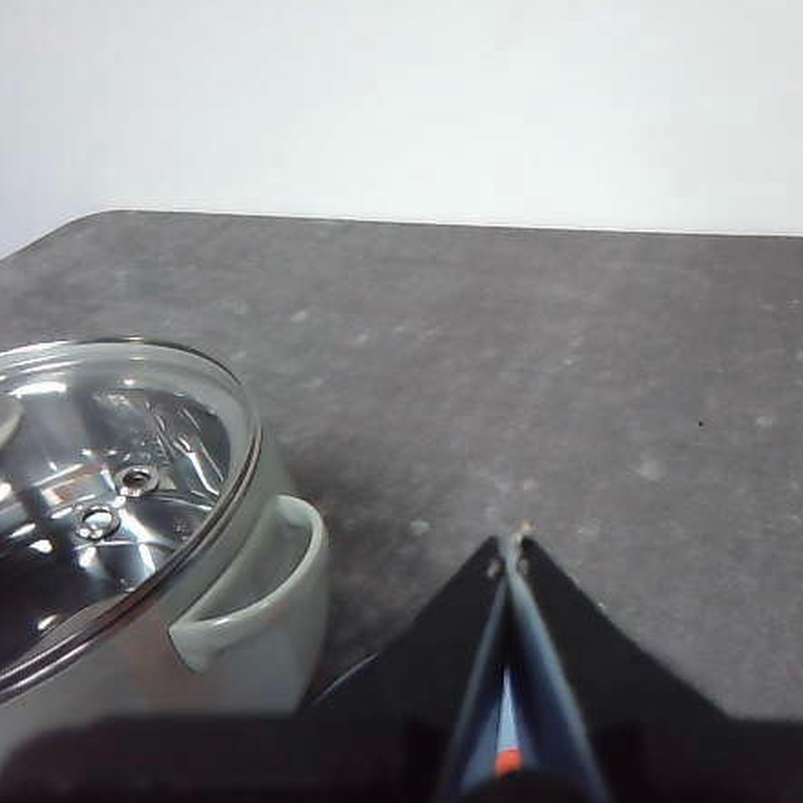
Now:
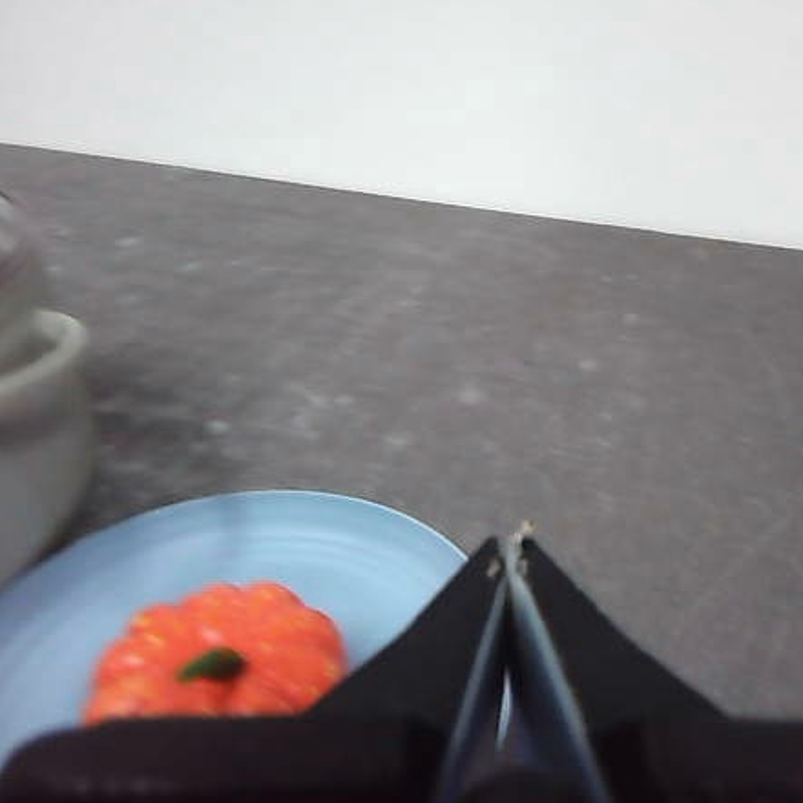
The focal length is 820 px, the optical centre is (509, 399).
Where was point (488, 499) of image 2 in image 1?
[688, 596]
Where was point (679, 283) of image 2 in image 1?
out of view
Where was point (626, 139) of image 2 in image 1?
[776, 147]
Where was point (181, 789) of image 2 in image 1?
on the gripper
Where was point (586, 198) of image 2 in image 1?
[736, 209]
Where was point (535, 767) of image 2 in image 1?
on the gripper
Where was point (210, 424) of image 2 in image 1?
[412, 523]
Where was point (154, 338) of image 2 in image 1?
[343, 427]
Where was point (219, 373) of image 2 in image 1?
[409, 463]
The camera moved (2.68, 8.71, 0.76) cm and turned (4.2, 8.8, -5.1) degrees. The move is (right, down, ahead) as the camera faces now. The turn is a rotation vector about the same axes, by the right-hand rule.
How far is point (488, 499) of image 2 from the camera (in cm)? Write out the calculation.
Same point in image 1: (688, 596)
Lens distortion: small
With the camera's turn undone = (688, 596) rotated by (-4.2, -8.8, 5.1) degrees = (541, 666)
Shift in y = 666 − 499 = 167 px
Pixels from centre = 666 − 399 = 267 px
Depth = (focal length × move down − pixels from centre × move ahead) / shift = (820 × 8.71 − 267 × 0.76) / 167 = (7142.2 − 202.92) / 167 = 6939.28 / 167 = 41.6 cm
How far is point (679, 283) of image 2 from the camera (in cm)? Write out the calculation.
Same point in image 1: out of view, so can't triangulate
Estimated depth ≈ 65.9 cm
